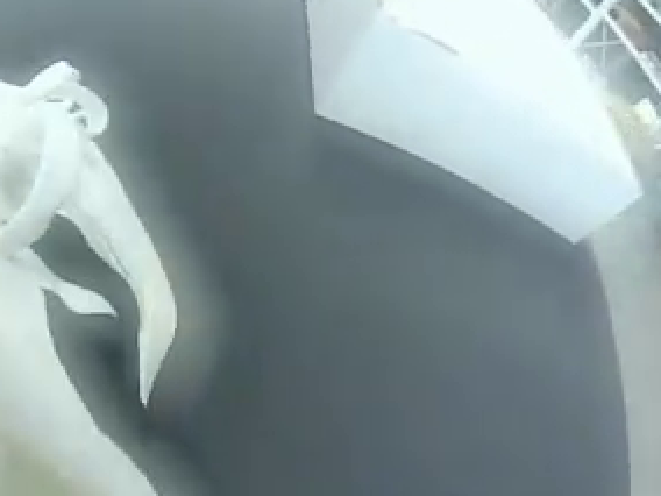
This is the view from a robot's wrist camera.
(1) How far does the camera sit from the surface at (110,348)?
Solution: approx. 20.3 centimeters
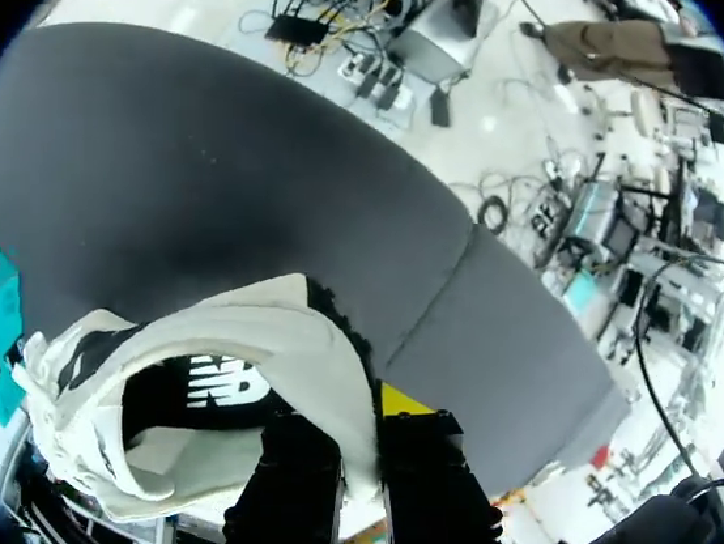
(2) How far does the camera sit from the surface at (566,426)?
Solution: approx. 73.0 centimeters
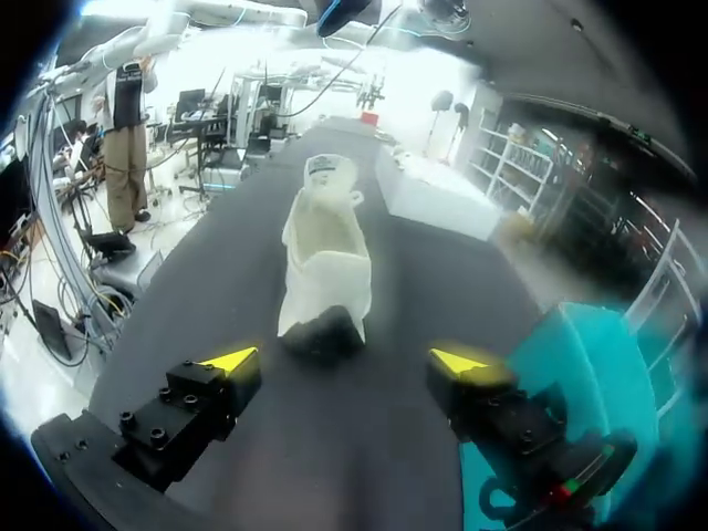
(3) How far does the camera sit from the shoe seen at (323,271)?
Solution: approx. 18.2 centimeters
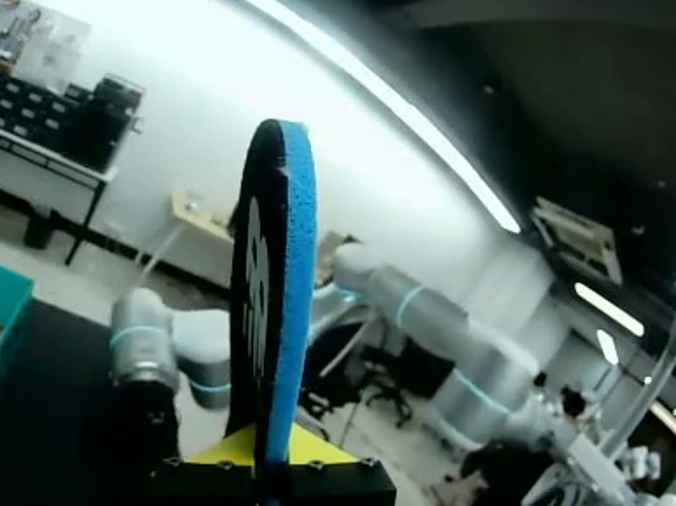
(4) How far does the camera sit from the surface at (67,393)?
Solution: approx. 54.4 centimeters
